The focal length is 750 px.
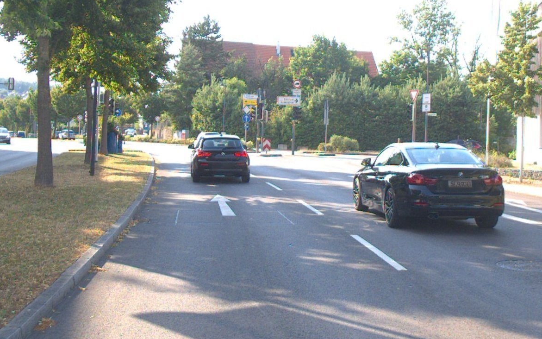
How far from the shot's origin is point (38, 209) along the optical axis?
13181mm

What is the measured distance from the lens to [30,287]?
22.2ft

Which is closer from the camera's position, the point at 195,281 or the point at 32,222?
the point at 195,281

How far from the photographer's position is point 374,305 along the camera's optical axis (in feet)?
22.5

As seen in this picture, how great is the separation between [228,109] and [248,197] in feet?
203

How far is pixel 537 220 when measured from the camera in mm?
13845

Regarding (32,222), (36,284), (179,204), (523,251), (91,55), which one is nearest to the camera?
(36,284)

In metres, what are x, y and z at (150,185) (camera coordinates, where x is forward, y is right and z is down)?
(20.18, -3.25, 0.40)

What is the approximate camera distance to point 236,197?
18281 mm

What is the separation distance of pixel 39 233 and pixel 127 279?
113 inches

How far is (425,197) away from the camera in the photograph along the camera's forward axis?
37.6ft

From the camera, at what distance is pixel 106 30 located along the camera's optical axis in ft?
61.0

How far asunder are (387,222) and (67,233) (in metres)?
5.71

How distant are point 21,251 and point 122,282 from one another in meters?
1.63

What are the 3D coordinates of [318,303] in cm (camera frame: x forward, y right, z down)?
(694, 44, 117)

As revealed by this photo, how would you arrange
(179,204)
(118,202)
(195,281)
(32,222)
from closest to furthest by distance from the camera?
(195,281)
(32,222)
(118,202)
(179,204)

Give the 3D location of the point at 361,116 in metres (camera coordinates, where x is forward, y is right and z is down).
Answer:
(70.07, 8.52, -4.70)

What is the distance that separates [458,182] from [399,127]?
58.0 metres

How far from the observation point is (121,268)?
8.57 meters

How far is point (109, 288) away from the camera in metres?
7.42

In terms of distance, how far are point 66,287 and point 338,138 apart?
54.5 metres

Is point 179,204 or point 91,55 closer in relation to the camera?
point 179,204

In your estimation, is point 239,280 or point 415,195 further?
point 415,195
